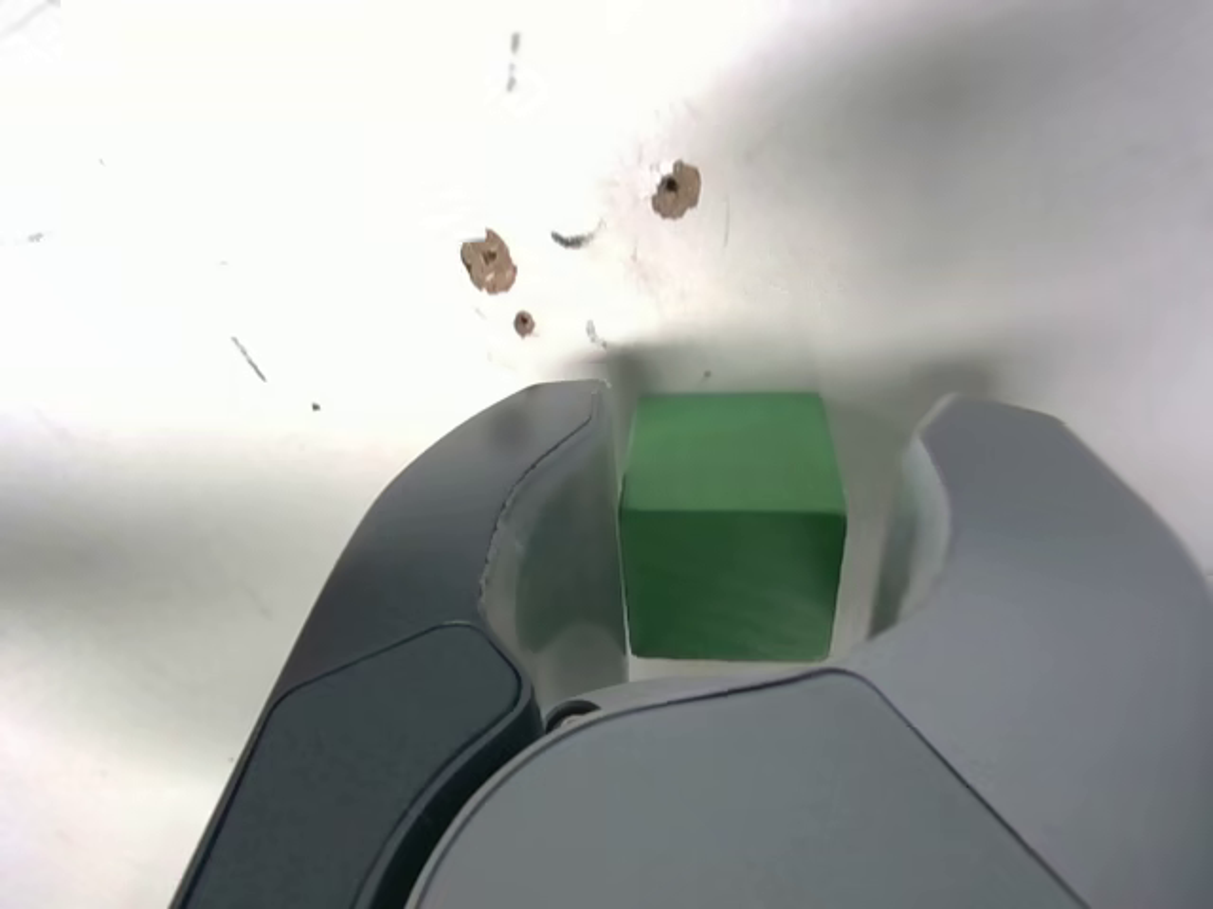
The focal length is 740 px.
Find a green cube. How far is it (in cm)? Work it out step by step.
Position in the image: (734, 525)
Edges: (620, 526), (846, 526)
Apparent span = 846 - 620 = 226 px
Physical span ≈ 3.6 cm
Distance = focal length * physical span / apparent span = 740 * 3.6 / 226 = 11.8 cm
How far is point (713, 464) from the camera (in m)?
0.130
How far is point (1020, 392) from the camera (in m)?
0.149
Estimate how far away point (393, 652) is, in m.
0.073
